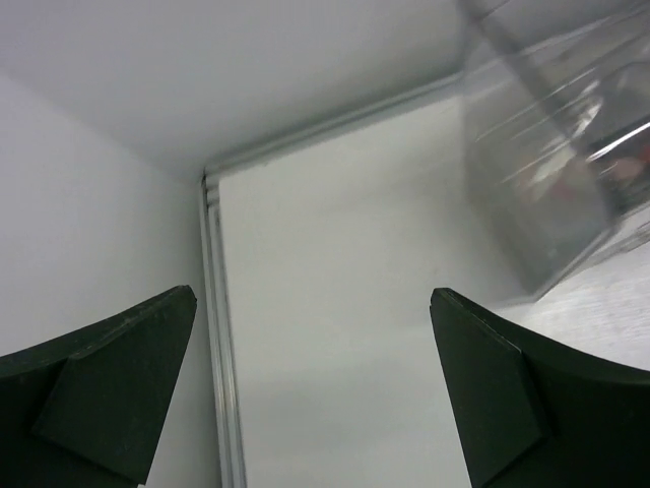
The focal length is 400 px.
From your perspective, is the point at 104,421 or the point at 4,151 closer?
the point at 104,421

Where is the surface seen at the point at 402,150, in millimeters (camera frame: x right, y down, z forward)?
(107, -141, 570)

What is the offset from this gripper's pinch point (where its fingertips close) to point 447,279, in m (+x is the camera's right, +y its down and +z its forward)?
(0.157, 0.021, 0.354)

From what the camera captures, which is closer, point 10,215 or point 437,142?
point 10,215

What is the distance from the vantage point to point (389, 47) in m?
0.548

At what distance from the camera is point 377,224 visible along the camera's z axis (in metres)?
0.554

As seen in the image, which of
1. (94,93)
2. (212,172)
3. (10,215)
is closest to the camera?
(10,215)

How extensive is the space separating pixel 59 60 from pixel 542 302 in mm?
643

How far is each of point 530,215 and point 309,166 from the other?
342mm

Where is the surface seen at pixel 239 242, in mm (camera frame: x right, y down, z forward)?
(-138, -11, 619)

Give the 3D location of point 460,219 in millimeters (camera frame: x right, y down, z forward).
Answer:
(173, -40, 517)

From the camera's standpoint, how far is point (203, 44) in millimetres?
490

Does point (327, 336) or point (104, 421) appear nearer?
point (104, 421)

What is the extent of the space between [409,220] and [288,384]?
27.6 cm

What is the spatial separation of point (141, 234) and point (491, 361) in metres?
0.617

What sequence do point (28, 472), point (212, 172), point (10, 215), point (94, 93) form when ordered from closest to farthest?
1. point (28, 472)
2. point (10, 215)
3. point (94, 93)
4. point (212, 172)

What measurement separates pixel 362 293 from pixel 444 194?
172mm

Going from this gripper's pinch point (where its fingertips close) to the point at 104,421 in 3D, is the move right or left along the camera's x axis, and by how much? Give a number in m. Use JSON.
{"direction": "left", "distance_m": 0.045}

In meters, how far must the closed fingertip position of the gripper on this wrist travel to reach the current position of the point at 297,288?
0.422

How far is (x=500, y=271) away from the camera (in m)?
0.485

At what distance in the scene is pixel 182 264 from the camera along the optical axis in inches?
27.05

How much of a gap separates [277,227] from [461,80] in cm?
34.6

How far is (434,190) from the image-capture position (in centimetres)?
53.9

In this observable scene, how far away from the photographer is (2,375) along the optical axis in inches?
2.64

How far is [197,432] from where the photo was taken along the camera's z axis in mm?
579

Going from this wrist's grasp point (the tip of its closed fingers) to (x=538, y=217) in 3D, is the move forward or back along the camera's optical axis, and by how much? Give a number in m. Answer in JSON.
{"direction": "forward", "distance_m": 0.205}

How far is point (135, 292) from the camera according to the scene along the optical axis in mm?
570
